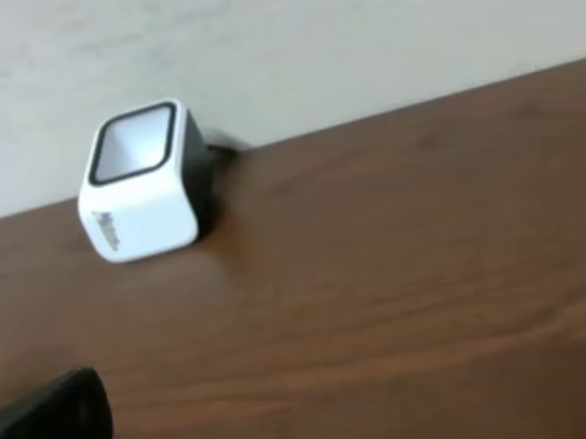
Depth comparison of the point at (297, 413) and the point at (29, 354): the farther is the point at (29, 354).
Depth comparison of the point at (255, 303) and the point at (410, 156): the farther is the point at (410, 156).
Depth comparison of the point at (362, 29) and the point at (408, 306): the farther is the point at (362, 29).
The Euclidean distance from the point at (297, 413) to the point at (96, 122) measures 425mm.
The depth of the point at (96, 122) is 650mm.
